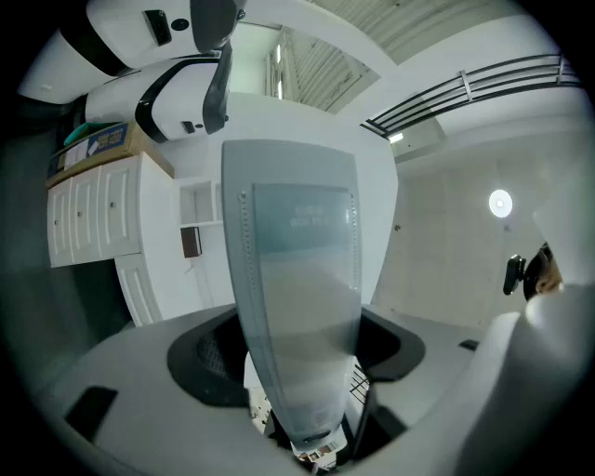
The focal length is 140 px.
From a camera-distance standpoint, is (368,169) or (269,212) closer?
(269,212)

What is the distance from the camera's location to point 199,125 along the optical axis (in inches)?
23.84

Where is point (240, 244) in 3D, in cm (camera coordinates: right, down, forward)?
(-2.9, 0.4, 6.6)

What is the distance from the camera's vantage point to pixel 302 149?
0.236 feet

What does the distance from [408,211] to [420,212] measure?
0.347 metres

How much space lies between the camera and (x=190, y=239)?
78.5 cm

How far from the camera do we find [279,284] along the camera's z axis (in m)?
0.071

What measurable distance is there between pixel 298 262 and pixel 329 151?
6.8 centimetres

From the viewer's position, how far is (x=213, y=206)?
2.527 feet

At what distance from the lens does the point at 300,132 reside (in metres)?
1.233

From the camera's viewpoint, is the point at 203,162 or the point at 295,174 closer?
the point at 295,174

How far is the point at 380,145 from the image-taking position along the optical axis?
1812 millimetres

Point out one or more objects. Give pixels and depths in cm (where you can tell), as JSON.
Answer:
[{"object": "white cabinet", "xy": [88, 218]}, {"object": "white shelf", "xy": [199, 200], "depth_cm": 89.2}, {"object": "pale flat panel", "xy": [297, 297], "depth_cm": 7.4}, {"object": "small dark box", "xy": [192, 242], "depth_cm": 79.4}, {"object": "cardboard box", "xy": [98, 147]}]

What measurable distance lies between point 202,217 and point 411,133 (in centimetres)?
491.9

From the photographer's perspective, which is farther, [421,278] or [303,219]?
[421,278]

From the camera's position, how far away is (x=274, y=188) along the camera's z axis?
0.225ft

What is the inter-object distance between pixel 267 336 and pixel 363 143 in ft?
7.380

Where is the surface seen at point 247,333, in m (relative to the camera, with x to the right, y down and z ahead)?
(-0.029, 0.056, 0.069)
